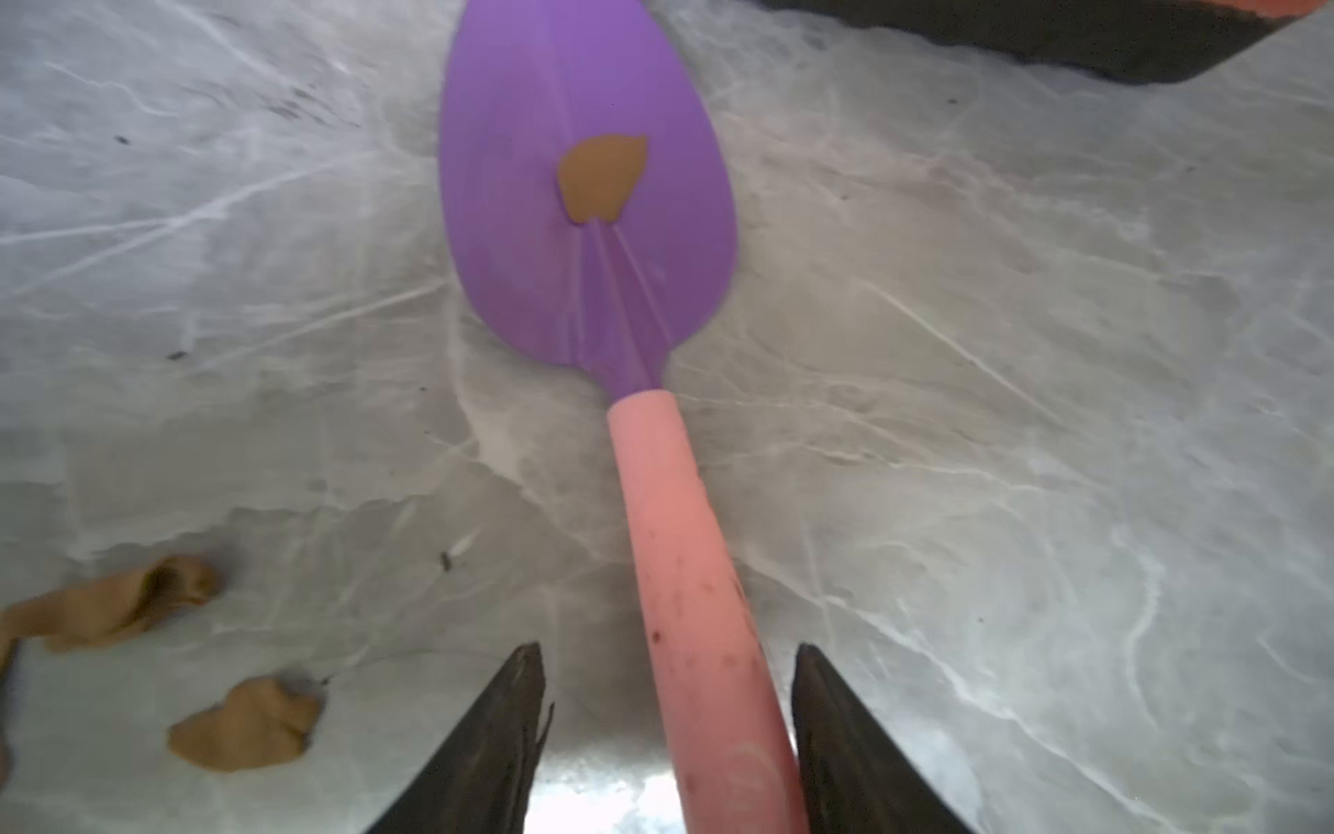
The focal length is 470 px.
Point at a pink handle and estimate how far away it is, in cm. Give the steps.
Location: (670, 505)
Edges: (645, 632), (748, 607)
Size in the image = √((748 − 645)² + (632 − 607)²) = 106 px
Physical size ≈ 2.1 cm
Depth = focal length × physical size ÷ size in the image = 470 × 2.1 ÷ 106 = 9.3 cm
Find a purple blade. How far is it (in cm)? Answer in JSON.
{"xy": [520, 144], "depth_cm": 12.2}
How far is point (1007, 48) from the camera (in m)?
0.133
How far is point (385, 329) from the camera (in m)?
0.120
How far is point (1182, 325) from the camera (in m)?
0.132
